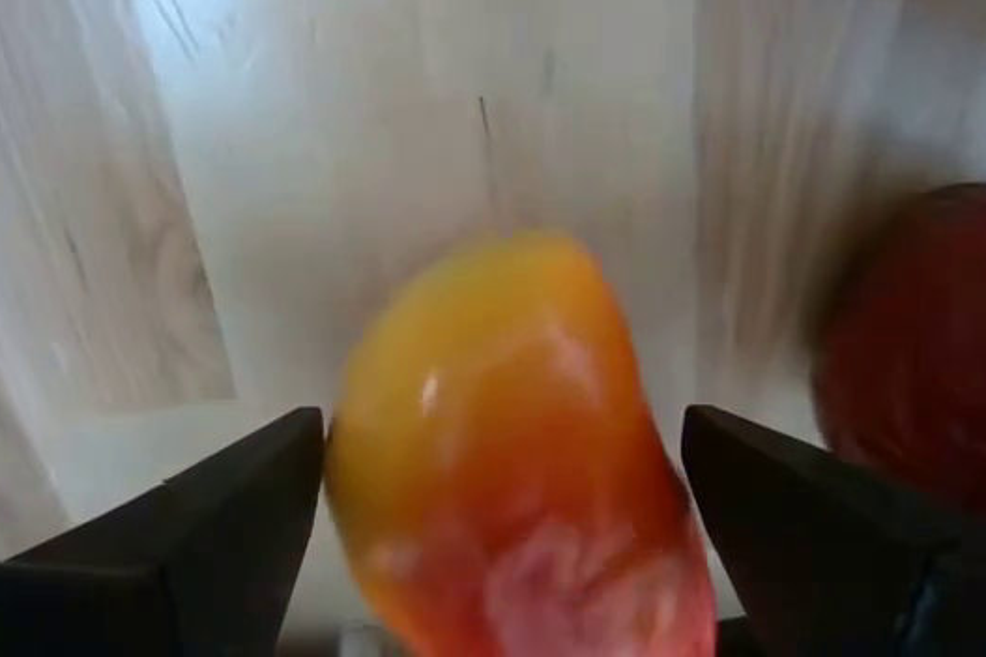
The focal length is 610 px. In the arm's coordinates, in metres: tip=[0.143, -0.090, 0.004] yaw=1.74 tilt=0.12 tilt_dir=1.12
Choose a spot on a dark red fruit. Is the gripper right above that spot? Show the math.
Dark red fruit: at (951, 349)
Going straight down, the gripper lands at: (512, 431)
Gap right in the image ≈ 0.066 m
Gap up in the image ≈ 0.020 m
Image right, in the arm's axes = (cos(yaw), sin(yaw)) = (cos(1.74), sin(1.74)) = (-0.168, 0.986)
Image up, in the arm's axes = (-sin(yaw), cos(yaw)) = (-0.986, -0.168)
Move = gap right * image right + gap up * image up = 0.066 * (-0.168, 0.986) + 0.020 * (-0.986, -0.168) = (-0.031, 0.062) m
New position = tip + move = (0.143, -0.090) + (-0.031, 0.062) = (0.112, -0.028) m
Distance to move = sqrt((-0.031)^2 + 0.062^2) = 0.069 m
Lined up (within 0.02 m)? 0.069 >= 0.02, so no
